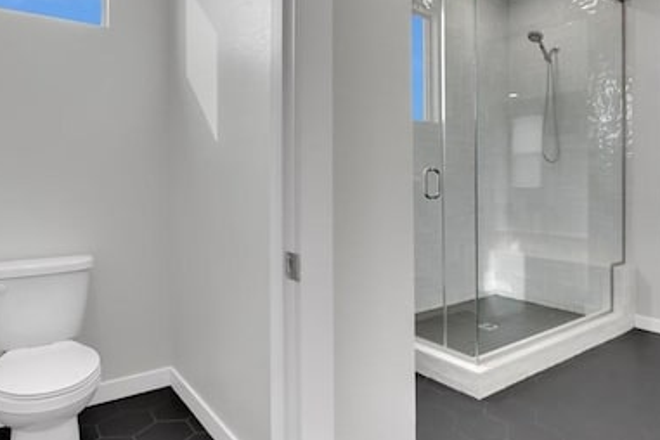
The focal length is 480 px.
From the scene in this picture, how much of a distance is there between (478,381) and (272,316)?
164 cm

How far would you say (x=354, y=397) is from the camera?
1171 mm

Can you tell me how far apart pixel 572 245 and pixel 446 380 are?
1.61 meters

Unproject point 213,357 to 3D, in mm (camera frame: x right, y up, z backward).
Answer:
(-479, -567, -2094)

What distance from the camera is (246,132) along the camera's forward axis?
1.72m

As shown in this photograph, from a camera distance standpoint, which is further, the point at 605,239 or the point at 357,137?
the point at 605,239

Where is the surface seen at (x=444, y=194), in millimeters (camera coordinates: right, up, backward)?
(701, 160, -2906)

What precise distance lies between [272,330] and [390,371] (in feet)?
1.06

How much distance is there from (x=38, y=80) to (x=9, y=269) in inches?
33.0

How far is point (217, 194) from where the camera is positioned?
1.99m

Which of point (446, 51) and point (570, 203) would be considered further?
point (570, 203)

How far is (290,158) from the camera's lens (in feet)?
3.44

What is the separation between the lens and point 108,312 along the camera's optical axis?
2.44 m

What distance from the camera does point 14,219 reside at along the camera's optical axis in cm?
218

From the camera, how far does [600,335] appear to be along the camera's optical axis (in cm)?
310

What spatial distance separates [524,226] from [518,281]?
0.40 metres

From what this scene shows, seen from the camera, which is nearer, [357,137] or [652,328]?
[357,137]

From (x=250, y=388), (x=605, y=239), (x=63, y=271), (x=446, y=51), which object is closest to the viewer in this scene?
(x=250, y=388)

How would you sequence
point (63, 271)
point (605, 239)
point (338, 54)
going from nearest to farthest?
point (338, 54), point (63, 271), point (605, 239)

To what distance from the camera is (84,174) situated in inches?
91.3

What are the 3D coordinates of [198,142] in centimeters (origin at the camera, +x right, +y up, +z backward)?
(-57, 35, -214)

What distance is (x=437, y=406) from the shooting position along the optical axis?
2346mm

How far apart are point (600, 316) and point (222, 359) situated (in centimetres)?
260
